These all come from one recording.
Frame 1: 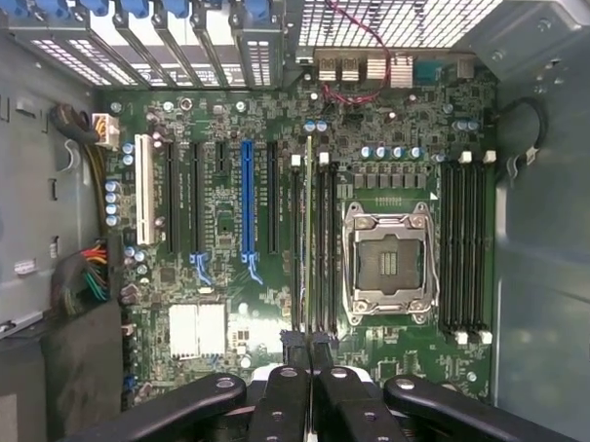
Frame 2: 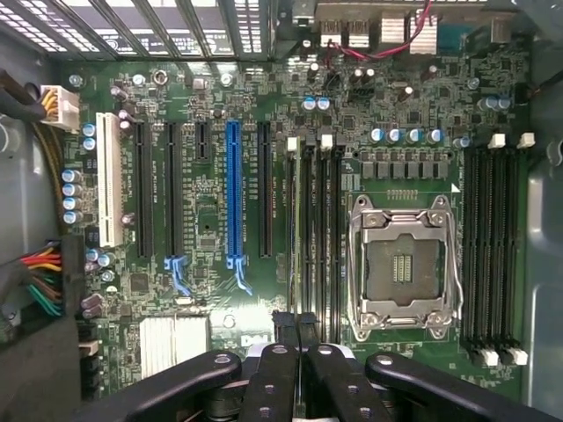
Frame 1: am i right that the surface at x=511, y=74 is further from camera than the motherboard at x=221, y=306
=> no
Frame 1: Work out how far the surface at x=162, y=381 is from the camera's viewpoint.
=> It's about 31.8 centimetres away.
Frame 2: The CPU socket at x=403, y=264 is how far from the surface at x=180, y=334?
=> About 16.0 centimetres.
